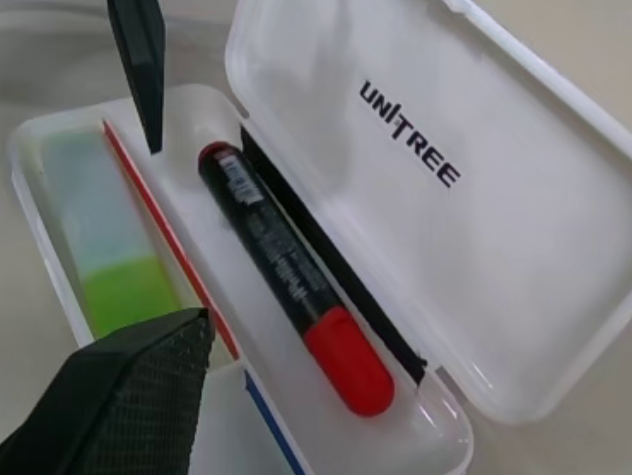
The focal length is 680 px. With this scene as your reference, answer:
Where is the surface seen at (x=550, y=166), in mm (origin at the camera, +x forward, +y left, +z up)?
(158, -57, 17)

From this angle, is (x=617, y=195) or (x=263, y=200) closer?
(x=617, y=195)

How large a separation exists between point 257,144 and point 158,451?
0.188 meters

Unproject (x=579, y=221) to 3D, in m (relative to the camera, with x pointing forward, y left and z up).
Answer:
(0.153, -0.062, 0.004)

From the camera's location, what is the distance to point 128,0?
0.751 feet

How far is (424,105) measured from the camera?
7.47 inches

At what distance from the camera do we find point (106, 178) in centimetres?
25.3

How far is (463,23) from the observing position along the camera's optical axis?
0.558 ft

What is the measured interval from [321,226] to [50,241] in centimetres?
9.3

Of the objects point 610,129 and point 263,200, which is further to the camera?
point 263,200

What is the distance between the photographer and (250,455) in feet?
0.652

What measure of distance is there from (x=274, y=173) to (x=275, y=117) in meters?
0.021

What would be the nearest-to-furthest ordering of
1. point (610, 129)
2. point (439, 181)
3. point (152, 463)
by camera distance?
point (152, 463), point (610, 129), point (439, 181)

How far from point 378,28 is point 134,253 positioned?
0.348 ft

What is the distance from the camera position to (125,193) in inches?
9.84

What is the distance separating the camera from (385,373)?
0.202 m

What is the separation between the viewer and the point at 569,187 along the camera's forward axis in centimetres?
15.4

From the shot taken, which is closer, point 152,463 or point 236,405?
point 152,463

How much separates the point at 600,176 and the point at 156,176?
0.179 meters

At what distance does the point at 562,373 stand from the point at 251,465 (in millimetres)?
93

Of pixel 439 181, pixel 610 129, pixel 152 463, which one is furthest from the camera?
pixel 439 181

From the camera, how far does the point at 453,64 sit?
6.98 inches

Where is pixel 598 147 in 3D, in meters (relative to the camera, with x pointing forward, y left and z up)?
(0.146, -0.063, 0.020)
